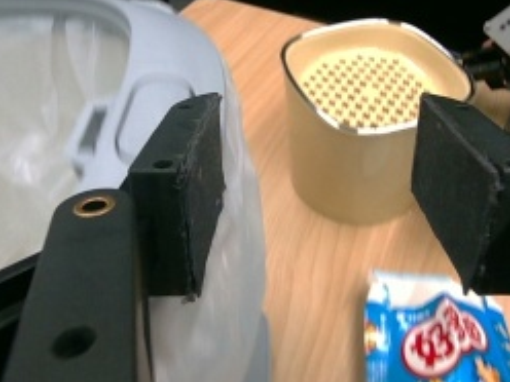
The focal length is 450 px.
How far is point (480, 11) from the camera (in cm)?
83.9
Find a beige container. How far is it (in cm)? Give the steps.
Position in the image: (365, 64)
Edges: (372, 18), (389, 217)
Apparent size = sqrt((389 - 372)**2 + (217 - 18)**2) = 200 px
True size ~ 18.6 cm
Depth = focal length * true size / apparent size = 450 * 18.6 / 200 = 41.9 cm
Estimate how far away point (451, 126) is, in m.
0.094
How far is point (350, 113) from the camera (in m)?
0.368
